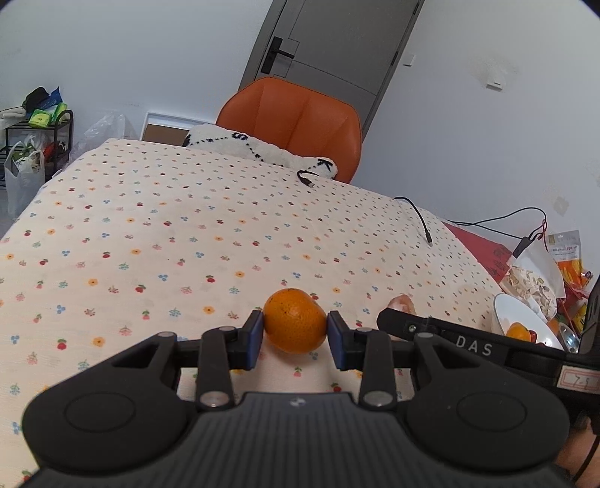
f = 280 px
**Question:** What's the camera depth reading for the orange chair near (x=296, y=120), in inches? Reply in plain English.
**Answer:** Roughly 34.2 inches.

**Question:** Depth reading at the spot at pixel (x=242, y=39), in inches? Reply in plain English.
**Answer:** 47.1 inches, roughly.

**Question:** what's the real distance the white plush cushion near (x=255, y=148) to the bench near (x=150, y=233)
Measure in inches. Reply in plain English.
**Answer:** I'd say 24.7 inches.

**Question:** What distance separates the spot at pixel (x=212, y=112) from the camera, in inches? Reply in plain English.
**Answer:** 56.4 inches.

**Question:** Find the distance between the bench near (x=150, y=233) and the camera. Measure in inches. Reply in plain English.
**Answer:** About 8.8 inches from the camera.

